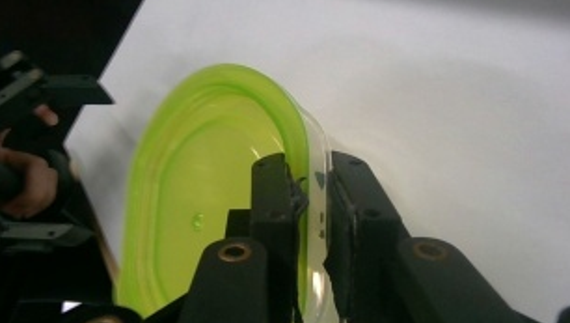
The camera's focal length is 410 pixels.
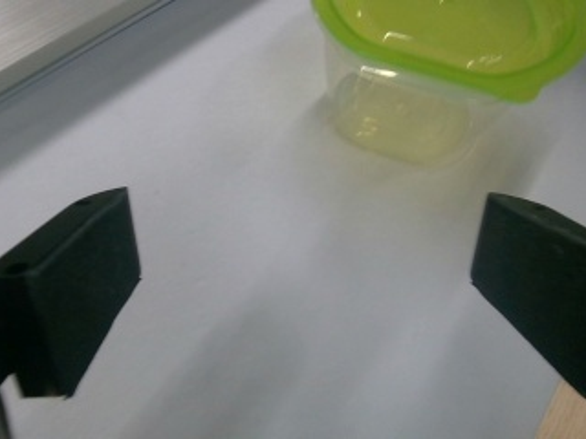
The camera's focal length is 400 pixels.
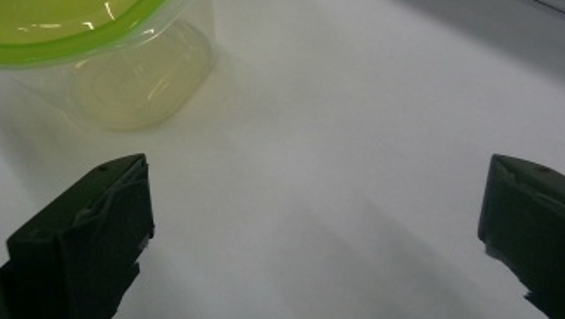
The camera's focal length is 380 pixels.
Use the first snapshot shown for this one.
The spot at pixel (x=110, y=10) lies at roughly 104.0 cm from the camera.
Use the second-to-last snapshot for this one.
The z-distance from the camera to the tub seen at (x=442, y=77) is 13.3 cm.
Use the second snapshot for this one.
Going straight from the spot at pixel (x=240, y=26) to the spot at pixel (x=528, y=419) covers 23.6 cm.
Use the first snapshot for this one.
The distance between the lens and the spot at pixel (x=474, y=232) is 14.0 cm.
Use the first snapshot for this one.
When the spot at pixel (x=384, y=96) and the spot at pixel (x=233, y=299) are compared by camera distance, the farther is the spot at pixel (x=384, y=96).
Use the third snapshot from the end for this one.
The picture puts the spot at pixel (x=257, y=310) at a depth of 6.1 cm.
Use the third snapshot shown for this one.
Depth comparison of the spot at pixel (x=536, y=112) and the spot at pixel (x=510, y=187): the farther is the spot at pixel (x=536, y=112).
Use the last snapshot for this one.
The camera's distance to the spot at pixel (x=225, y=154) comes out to 15.9 cm.
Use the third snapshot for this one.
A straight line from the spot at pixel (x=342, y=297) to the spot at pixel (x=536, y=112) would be 10.9 cm long.
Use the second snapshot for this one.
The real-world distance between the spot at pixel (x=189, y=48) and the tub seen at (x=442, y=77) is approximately 14.9 cm.
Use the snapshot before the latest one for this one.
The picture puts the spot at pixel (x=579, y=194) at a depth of 18.6 cm.
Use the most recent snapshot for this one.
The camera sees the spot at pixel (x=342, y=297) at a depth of 12.8 cm.
